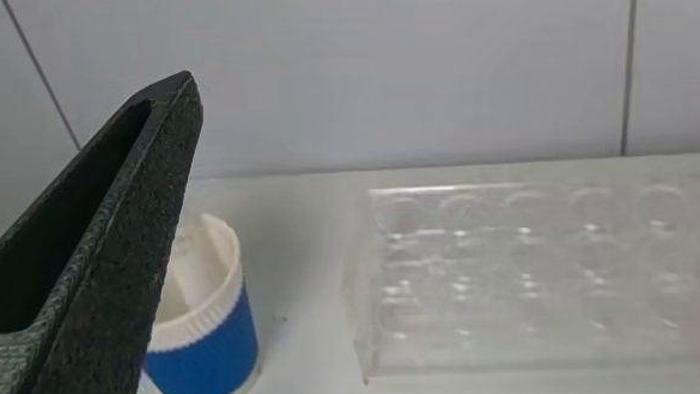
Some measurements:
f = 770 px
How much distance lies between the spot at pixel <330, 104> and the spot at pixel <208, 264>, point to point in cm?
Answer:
Around 15.8 centimetres.
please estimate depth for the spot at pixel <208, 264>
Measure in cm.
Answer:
Depth: 46.4 centimetres.
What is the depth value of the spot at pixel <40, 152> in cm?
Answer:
Depth: 62.9 centimetres.
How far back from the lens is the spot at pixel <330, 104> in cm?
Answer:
Maybe 56.1 centimetres.
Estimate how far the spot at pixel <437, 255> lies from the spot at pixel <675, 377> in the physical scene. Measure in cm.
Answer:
Best guess: 15.3 centimetres.
